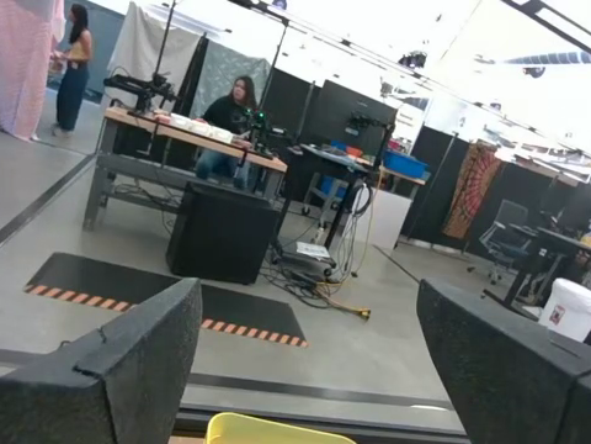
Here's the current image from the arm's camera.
distance camera the spot at pixel (150,284)
(in m) Answer in JSON. -> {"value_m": 2.30}
distance camera the spot at pixel (285,239)
(in m) Answer in JSON. -> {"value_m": 3.61}
distance camera the spot at pixel (579,273)
(in m) Answer in JSON. -> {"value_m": 4.30}
distance camera the spot at pixel (430,222)
(in m) Answer in JSON. -> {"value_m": 5.28}
distance camera the spot at pixel (442,56)
(in m) Answer in JSON. -> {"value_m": 4.75}
distance camera the spot at pixel (297,37)
(in m) Answer in JSON. -> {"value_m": 4.48}
